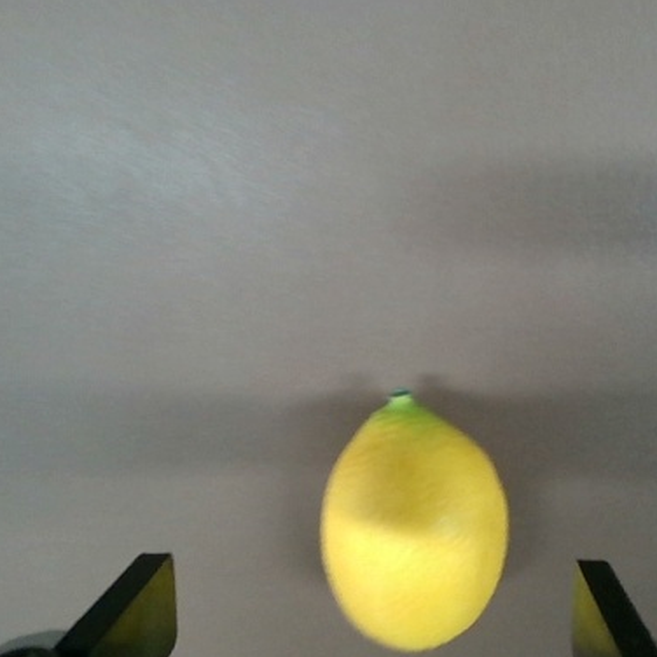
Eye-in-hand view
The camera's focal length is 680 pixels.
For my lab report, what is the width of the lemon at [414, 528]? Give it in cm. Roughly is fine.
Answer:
7 cm.
